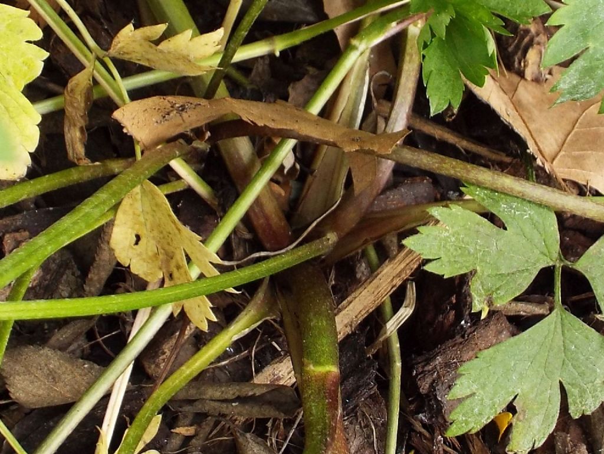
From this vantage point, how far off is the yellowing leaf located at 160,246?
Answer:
22.5 cm
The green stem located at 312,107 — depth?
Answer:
24.2 cm
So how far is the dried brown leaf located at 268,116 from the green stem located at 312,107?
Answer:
2.6 cm
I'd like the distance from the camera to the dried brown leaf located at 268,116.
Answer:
21.9 cm
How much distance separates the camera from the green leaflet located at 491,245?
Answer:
24.2 cm
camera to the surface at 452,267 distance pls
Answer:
23.8 cm
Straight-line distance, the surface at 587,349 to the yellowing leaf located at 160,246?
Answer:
12.2 cm
